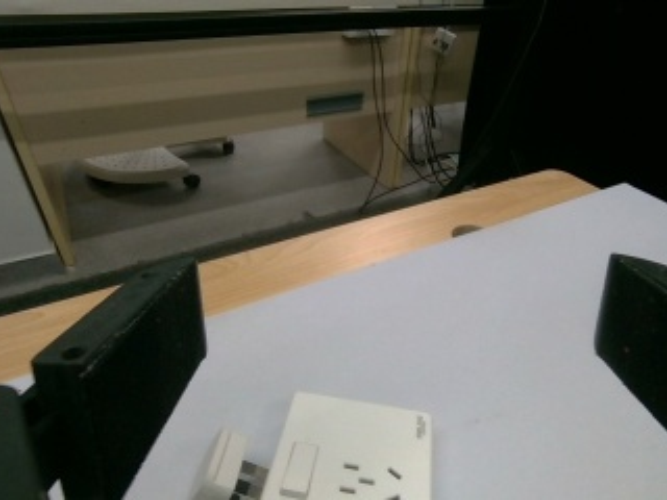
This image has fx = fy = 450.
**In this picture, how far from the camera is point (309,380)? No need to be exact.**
In camera coordinates, point (309,380) has a depth of 0.32 metres.

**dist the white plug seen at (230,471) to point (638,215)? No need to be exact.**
The white plug seen at (230,471) and point (638,215) are 0.52 metres apart.

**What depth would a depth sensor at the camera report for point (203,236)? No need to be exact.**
Point (203,236) has a depth from the camera of 1.54 metres.

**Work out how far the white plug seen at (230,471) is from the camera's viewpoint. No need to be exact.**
The photo places the white plug seen at (230,471) at a depth of 0.23 metres.

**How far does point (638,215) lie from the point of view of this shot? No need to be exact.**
Measured from the camera, point (638,215) is 0.51 metres away.

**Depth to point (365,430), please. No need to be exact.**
The camera sees point (365,430) at a depth of 0.26 metres.

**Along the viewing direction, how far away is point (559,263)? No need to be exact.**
The photo places point (559,263) at a depth of 0.43 metres.

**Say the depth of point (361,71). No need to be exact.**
The depth at point (361,71) is 1.47 metres.

